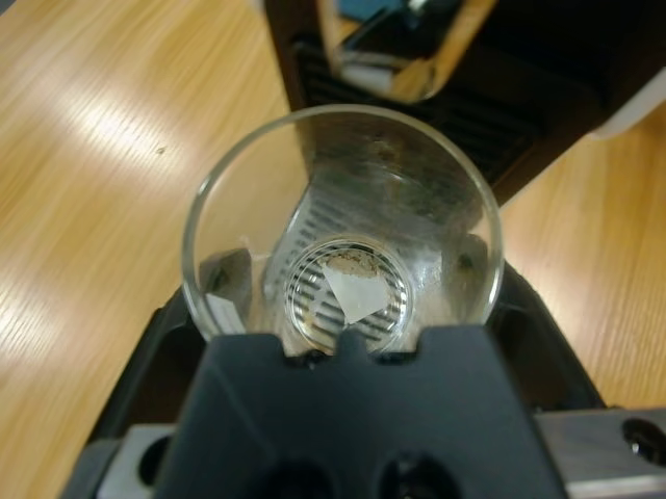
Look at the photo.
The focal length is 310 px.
Depth reading at pixel (193,68)?
a. 22 centimeters
b. 34 centimeters
Answer:
a
I'd like the distance from the camera to pixel (155,113).
a. 21 centimeters
b. 13 centimeters
Answer:
a
Pick the nearer of pixel (552,145) and pixel (621,168).
a. pixel (621,168)
b. pixel (552,145)
Answer:
b
What distance separates pixel (120,366) from pixel (193,68)?
a. 10 centimeters
b. 20 centimeters
c. 5 centimeters
Answer:
b
Of the two, pixel (120,366) and pixel (135,64), which is closest to the camera?
a. pixel (135,64)
b. pixel (120,366)
Answer:
b
Pixel (552,145) from pixel (135,64), distance?
a. 14 centimeters
b. 27 centimeters
Answer:
b
Estimate the camera's range to pixel (651,213).
a. 10 centimeters
b. 19 centimeters
Answer:
b
